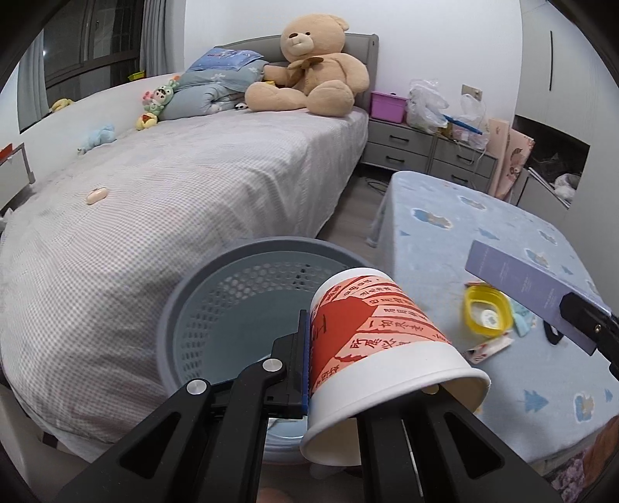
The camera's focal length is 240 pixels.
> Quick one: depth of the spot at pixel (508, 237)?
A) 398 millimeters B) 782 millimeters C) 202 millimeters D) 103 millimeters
A) 398 millimeters
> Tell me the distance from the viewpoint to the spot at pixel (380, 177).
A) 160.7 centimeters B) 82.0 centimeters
A) 160.7 centimeters
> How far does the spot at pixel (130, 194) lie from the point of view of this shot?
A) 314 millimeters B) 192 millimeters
A) 314 millimeters
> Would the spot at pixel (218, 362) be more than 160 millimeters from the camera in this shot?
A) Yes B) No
A) Yes
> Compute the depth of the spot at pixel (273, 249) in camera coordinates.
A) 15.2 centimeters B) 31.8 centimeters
B) 31.8 centimeters
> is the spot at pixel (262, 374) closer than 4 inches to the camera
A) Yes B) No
A) Yes
